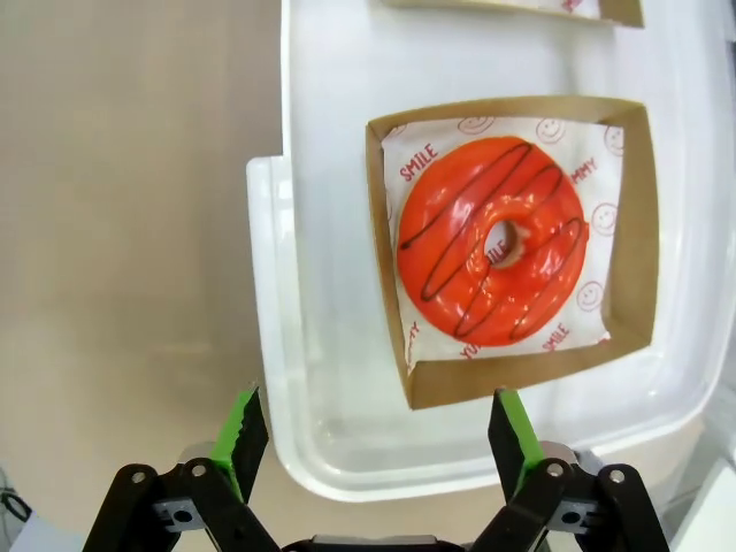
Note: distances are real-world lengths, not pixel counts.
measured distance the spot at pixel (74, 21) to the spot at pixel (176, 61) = 0.078 meters
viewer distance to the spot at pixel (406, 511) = 0.247 meters
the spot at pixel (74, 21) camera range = 0.153 meters
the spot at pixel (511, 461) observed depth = 0.107 meters
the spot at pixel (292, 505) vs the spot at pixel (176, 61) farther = The spot at pixel (292, 505)
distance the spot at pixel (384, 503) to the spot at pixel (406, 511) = 0.017 meters
